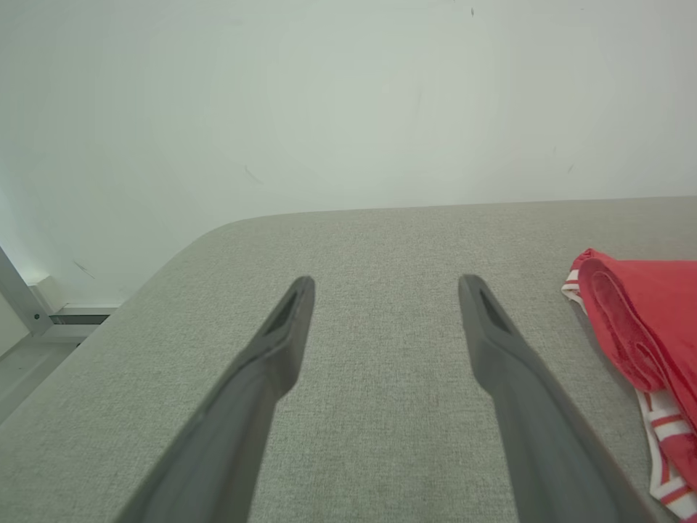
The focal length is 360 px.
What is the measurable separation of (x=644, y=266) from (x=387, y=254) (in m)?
0.222

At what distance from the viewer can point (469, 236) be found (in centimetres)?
38.4

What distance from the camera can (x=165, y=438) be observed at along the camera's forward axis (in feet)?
0.745

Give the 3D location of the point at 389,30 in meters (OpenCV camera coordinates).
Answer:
(0.065, -0.361, 0.555)

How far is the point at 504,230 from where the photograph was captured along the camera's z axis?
385 mm

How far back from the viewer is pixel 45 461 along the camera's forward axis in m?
0.229

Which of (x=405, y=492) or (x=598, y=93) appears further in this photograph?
(x=598, y=93)

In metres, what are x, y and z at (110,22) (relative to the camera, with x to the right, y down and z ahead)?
(-0.392, -0.396, 0.613)

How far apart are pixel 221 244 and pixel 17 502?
323mm

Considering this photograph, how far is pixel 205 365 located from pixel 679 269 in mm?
365

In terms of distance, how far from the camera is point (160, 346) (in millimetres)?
307

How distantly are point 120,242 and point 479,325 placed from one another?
902 mm

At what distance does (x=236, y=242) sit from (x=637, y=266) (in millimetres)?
435

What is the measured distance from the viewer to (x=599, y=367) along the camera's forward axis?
21.2 cm

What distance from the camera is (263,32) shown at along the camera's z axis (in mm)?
585

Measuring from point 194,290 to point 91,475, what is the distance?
0.642 ft

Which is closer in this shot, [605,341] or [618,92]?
[605,341]

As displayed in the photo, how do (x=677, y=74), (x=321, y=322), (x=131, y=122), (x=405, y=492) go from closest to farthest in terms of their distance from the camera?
(x=405, y=492), (x=321, y=322), (x=677, y=74), (x=131, y=122)

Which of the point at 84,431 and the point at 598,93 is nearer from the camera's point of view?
the point at 84,431

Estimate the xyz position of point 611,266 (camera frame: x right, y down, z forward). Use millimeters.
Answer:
(194, 3, 240)

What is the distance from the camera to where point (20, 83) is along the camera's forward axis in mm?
684

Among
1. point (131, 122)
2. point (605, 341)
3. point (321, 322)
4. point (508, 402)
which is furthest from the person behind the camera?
point (131, 122)

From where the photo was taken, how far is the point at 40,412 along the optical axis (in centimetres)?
26.9
